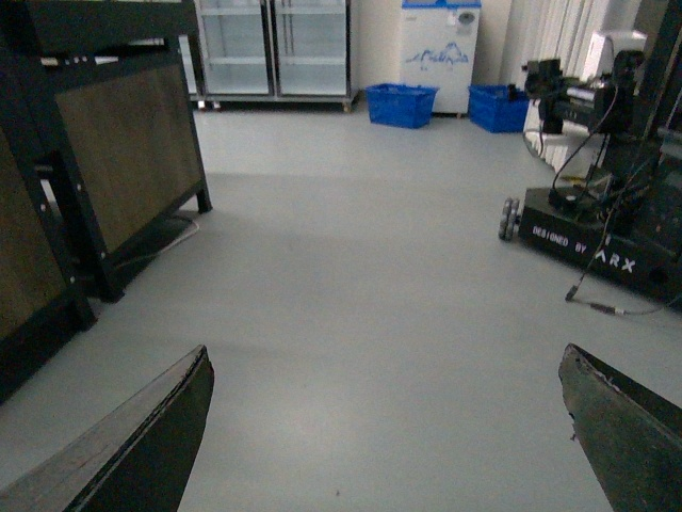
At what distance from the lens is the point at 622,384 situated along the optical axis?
0.082 meters

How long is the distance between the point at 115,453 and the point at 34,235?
1.056m

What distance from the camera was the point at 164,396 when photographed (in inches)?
3.11

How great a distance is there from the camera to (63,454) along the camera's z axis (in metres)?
0.065

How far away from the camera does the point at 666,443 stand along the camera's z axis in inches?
2.75

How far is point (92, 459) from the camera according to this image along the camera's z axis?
0.065 meters

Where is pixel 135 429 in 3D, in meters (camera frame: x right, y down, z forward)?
(-0.035, 0.028, 0.071)

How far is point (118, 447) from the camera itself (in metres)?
0.067

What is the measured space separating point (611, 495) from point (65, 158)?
1145 millimetres

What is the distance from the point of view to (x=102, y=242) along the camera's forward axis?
1089mm

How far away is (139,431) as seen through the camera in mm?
71

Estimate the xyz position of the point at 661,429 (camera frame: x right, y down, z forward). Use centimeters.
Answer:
(5.4, 2.8, 7.1)

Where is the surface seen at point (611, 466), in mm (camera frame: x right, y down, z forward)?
(53, 40, 82)

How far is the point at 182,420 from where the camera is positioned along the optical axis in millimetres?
84
